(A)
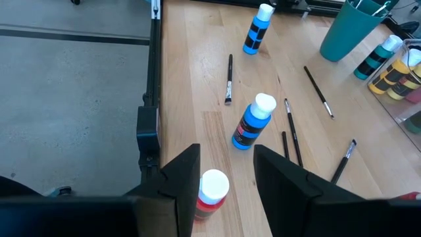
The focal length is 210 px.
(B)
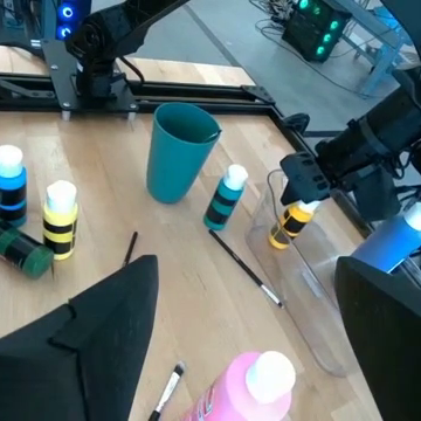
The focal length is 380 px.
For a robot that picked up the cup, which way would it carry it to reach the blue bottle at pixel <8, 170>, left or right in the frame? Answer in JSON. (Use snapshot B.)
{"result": "left"}

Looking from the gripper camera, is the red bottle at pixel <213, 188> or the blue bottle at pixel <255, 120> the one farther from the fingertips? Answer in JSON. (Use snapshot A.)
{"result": "blue bottle"}

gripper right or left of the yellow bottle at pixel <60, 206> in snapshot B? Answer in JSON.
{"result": "right"}

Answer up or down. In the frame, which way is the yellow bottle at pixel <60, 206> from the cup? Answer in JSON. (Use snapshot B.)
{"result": "down"}

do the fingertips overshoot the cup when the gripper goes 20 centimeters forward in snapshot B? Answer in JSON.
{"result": false}

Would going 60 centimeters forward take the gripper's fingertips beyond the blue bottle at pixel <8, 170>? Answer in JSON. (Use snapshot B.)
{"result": true}

